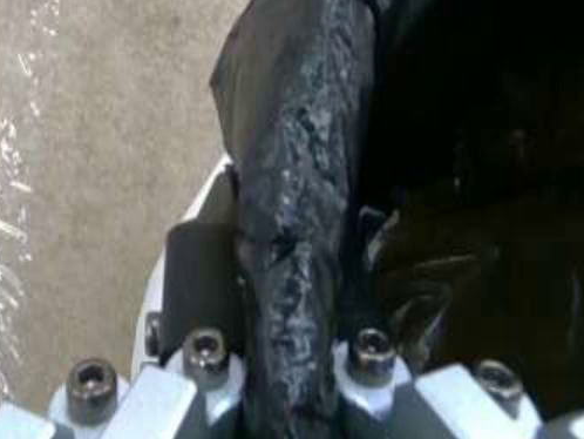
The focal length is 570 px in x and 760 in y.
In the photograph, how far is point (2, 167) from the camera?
47.9 cm

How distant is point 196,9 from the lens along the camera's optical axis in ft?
1.978

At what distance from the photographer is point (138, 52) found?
56.4 centimetres

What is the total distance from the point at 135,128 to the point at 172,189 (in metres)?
0.060

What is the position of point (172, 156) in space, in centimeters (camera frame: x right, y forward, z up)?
(-11.4, 53.6, 4.5)

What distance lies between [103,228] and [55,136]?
84 mm

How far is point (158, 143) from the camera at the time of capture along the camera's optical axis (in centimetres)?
53.6

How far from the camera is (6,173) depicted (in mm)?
478

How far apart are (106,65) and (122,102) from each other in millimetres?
37

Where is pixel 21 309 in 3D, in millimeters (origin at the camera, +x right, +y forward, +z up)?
(-223, 445, -56)

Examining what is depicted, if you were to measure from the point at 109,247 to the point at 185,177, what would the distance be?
0.293 ft

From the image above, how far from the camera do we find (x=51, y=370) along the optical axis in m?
0.438

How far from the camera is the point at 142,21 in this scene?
0.577 metres

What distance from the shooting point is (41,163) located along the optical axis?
0.492 meters

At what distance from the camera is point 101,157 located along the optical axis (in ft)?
1.682

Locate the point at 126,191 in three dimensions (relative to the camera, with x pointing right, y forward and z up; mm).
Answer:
(-152, 509, 19)
